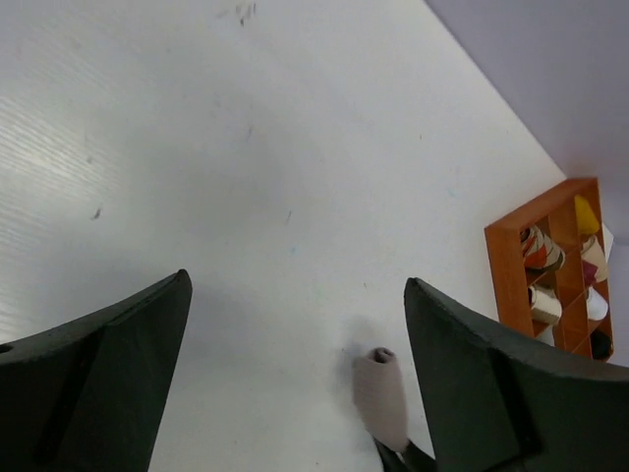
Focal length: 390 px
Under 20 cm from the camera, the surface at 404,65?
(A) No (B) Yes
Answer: (A)
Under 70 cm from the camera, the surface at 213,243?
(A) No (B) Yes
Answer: (B)
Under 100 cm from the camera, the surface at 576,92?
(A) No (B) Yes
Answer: (B)
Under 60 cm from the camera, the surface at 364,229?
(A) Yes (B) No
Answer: (A)
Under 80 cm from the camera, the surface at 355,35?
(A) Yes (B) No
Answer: (A)
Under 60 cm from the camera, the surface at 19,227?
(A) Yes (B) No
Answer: (A)
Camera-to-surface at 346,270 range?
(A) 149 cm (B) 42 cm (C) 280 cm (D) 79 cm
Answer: (B)
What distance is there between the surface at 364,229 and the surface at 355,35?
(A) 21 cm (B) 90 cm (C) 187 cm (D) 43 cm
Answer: (A)
